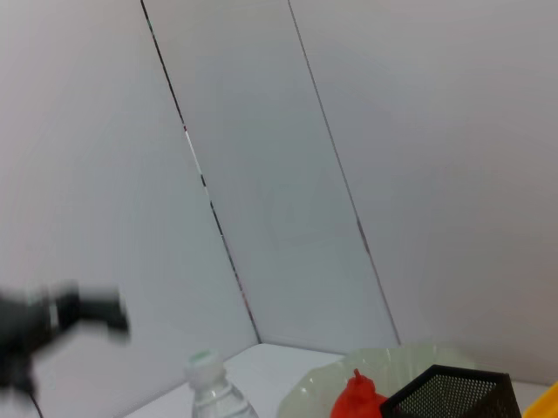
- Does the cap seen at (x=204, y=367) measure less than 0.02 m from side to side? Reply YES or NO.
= NO
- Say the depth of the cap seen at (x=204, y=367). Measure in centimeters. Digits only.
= 43.8
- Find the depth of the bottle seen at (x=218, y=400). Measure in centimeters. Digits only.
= 44.2
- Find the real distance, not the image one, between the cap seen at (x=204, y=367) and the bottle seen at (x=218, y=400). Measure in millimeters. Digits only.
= 30
